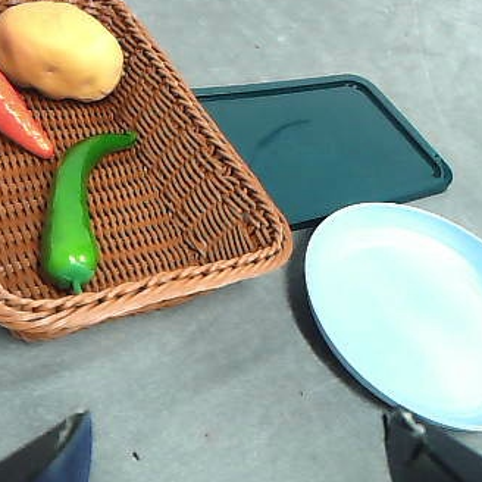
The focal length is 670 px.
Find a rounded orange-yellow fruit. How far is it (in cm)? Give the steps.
Location: (56, 50)
Opposite edges: (41, 93), (76, 5)
Apparent size = √((76 − 41)² + (93 − 5)²) = 95 px
Actual size ≈ 6.5 cm
Depth = focal length × actual size ÷ apparent size = 670 × 6.5 ÷ 95 = 45.8 cm
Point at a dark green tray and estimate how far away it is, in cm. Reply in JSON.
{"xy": [322, 141], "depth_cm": 59.1}
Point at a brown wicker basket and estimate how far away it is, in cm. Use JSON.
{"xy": [113, 215], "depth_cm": 44.4}
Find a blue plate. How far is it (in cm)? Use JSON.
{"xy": [432, 312], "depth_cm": 50.2}
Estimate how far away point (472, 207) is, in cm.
60.6
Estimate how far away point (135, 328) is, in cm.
41.0
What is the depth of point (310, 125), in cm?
59.9
